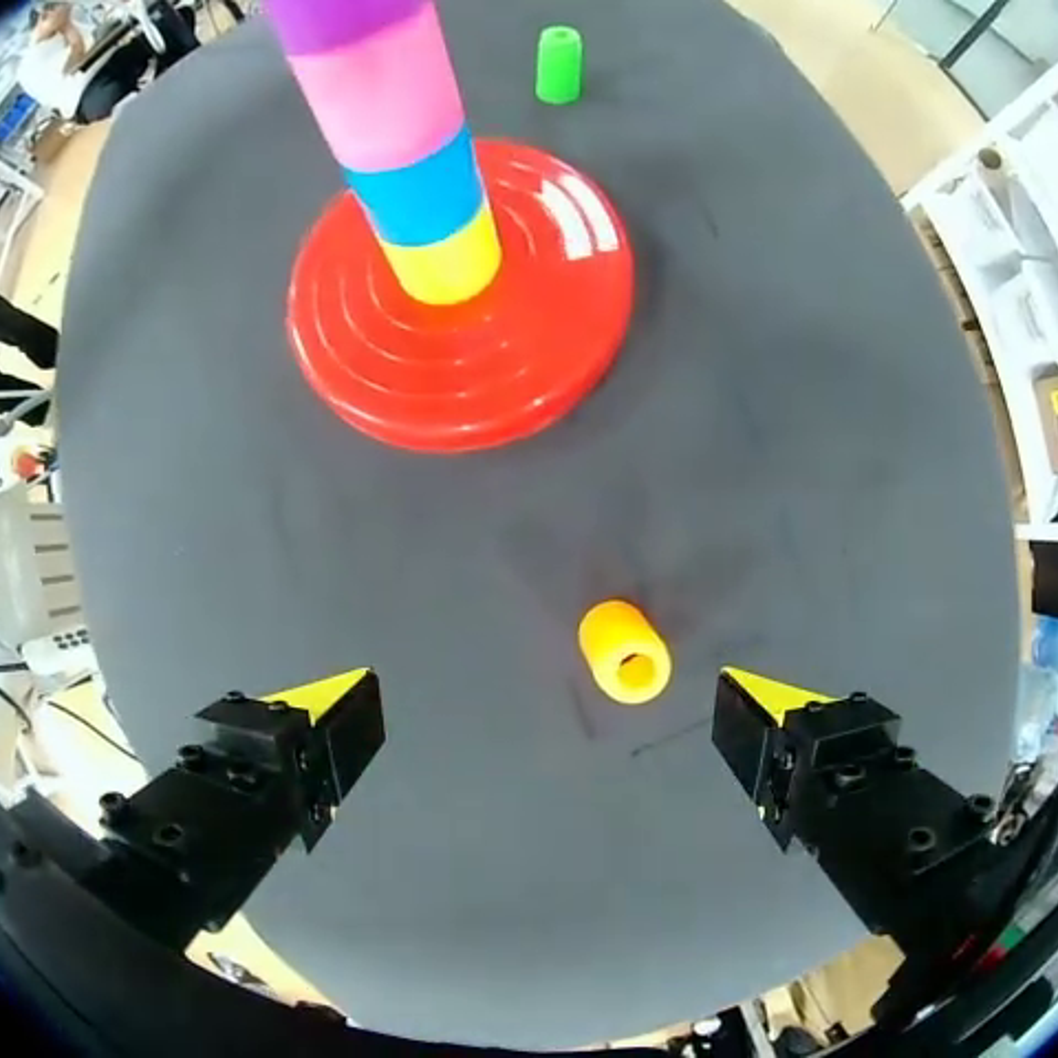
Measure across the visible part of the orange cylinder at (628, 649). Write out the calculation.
True size ≈ 2.8 cm
Edge pixels: (588, 669), (657, 635)
Apparent size = sqrt((657 - 588)^2 + (669 - 635)^2) = 77 px
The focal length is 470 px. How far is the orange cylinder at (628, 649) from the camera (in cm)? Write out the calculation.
Depth = focal length * true size / apparent size = 470 * 2.8 / 77 = 17.1 cm
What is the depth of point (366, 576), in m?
0.21
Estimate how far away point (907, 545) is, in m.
0.21
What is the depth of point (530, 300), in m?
0.18
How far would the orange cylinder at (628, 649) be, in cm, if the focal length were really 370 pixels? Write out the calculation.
Depth = focal length * true size / apparent size = 370 * 2.8 / 77 = 13.5 cm
